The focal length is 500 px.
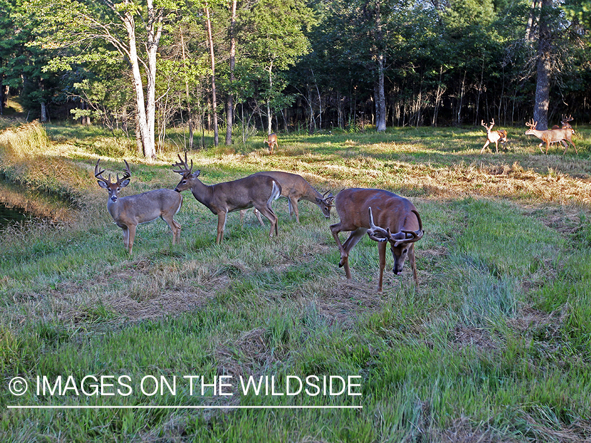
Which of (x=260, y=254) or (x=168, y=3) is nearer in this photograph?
(x=260, y=254)

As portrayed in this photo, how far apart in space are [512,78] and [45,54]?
37.2m

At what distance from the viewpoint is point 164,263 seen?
7413mm

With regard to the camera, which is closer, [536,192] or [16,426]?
[16,426]

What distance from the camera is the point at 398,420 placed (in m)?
3.15

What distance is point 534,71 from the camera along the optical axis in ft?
91.3

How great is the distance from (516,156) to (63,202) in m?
15.7

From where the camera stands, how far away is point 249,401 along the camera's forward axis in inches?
136

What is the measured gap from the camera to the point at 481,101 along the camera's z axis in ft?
111

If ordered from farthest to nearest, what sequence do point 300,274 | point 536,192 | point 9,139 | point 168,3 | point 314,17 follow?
1. point 314,17
2. point 9,139
3. point 168,3
4. point 536,192
5. point 300,274

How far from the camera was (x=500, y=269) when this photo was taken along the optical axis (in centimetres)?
608

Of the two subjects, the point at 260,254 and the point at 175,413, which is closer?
the point at 175,413

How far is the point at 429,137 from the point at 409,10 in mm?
11414

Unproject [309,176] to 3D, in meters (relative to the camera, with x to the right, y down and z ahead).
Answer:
(0.44, -1.44, 15.99)

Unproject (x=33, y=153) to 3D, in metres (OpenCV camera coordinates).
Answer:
(-11.75, -3.06, 22.46)

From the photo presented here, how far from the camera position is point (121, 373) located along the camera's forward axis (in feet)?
12.6

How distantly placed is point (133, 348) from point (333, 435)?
1989mm

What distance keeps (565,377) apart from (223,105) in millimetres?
29127

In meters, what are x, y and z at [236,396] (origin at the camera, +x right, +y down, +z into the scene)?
(-0.43, 1.26, 3.61)

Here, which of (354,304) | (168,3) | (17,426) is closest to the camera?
(17,426)

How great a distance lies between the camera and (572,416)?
129 inches

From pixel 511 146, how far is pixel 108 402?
20.7m

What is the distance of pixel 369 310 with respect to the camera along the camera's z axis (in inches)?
201
